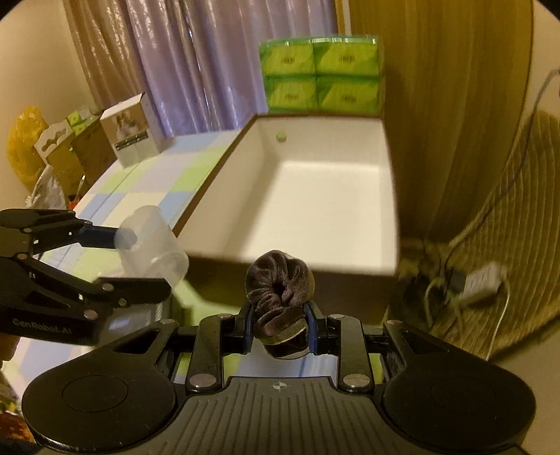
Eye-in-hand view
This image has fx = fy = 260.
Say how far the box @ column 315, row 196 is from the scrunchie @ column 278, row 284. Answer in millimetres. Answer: 349mm
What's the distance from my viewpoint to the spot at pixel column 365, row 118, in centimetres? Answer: Depth: 42.4cm.
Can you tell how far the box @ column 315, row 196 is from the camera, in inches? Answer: Depth: 18.3in.
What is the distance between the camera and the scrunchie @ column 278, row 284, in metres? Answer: That's 0.137m.
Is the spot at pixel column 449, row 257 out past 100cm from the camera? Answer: No
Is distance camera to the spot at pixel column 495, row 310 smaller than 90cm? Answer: Yes
